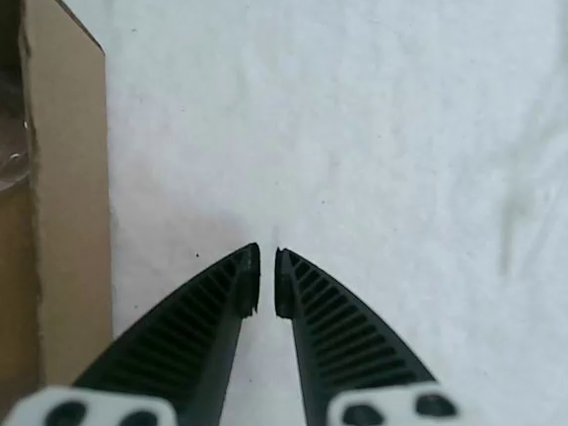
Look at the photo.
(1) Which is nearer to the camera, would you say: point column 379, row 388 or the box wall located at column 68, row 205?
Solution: point column 379, row 388
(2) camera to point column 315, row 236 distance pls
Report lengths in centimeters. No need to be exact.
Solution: approx. 16 centimeters
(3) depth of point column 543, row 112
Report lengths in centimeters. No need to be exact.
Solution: approx. 16 centimeters
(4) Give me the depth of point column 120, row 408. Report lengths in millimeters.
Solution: approx. 70 millimeters
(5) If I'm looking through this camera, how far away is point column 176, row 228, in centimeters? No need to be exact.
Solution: approx. 15 centimeters
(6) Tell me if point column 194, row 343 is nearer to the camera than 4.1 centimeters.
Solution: no
